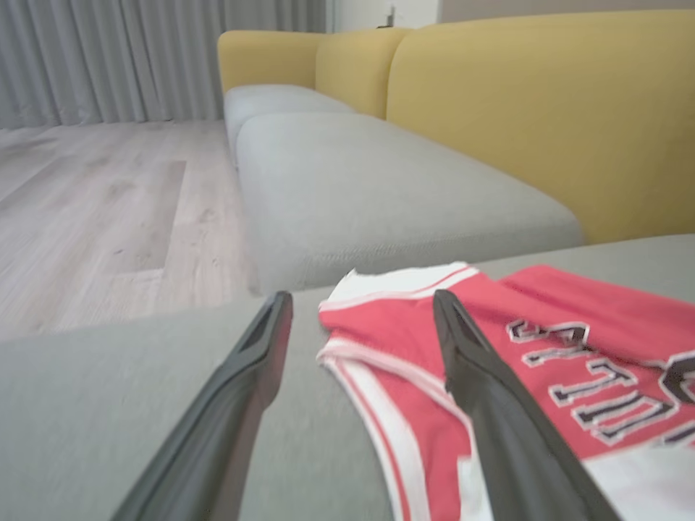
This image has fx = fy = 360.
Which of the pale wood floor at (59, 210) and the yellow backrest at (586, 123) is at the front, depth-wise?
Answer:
I'd say the yellow backrest.
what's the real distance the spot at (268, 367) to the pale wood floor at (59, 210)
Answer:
Somewhere around 1.72 m.
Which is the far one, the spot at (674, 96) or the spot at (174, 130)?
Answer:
Farther: the spot at (174, 130)
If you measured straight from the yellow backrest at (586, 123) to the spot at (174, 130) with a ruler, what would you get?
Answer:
About 2.83 m apart.
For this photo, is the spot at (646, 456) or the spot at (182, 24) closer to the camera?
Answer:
That would be the spot at (646, 456).
